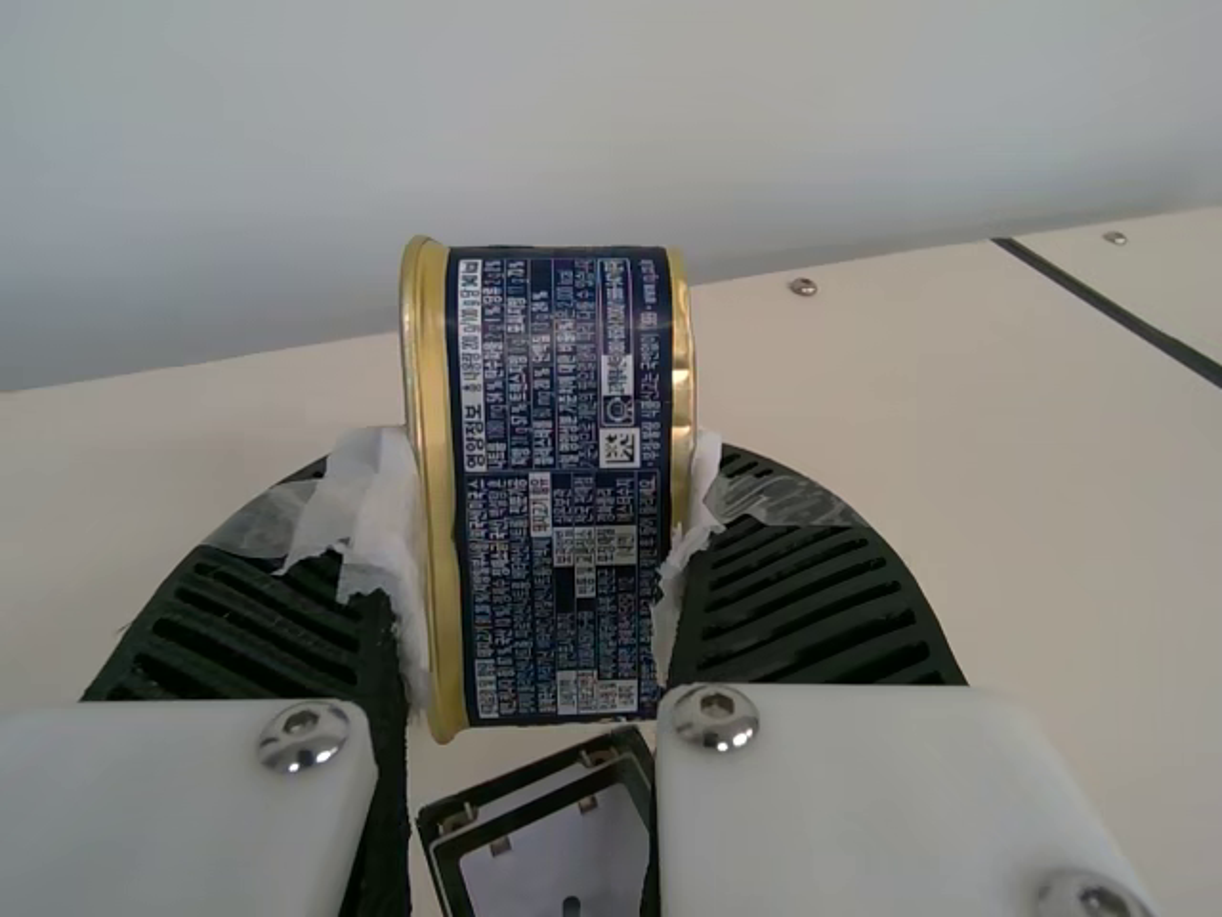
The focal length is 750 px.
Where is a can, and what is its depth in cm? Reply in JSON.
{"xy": [558, 490], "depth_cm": 11.9}
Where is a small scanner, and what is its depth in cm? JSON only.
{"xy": [566, 843], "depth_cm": 18.9}
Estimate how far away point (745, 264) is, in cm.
45.3
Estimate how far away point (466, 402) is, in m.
0.116
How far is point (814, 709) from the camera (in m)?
0.069
